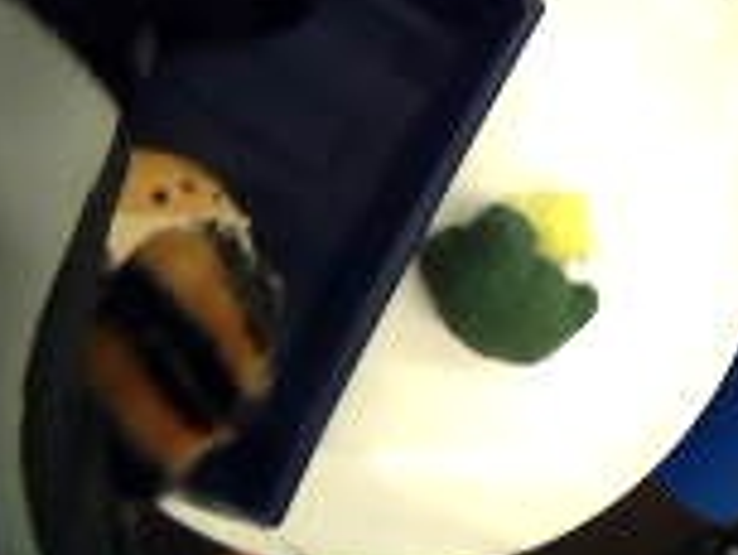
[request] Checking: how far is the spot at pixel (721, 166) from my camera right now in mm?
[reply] 310 millimetres
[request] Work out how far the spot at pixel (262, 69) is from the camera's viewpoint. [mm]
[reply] 204 millimetres
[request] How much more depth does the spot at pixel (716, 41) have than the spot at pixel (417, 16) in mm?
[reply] 48 millimetres
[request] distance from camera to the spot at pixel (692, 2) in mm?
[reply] 233 millimetres
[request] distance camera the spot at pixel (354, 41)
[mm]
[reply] 208 millimetres
